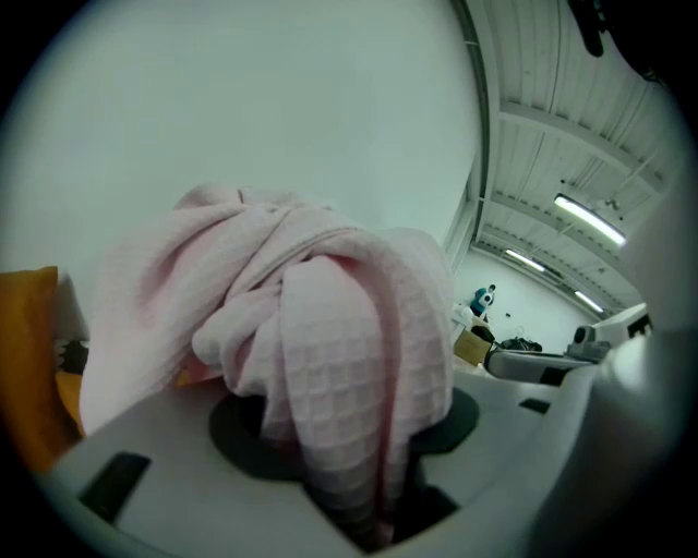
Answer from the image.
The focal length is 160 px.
Check which of the spot at pixel (489,252) and the spot at pixel (467,199) is farther from the camera.
Answer:
spot at pixel (489,252)
What's the range from the camera to the spot at pixel (376,196)? Answer in m.
Answer:
0.478
Please tell me whether the spot at pixel (404,157) or the spot at pixel (307,153) is farther from the camera.
Answer:
spot at pixel (404,157)
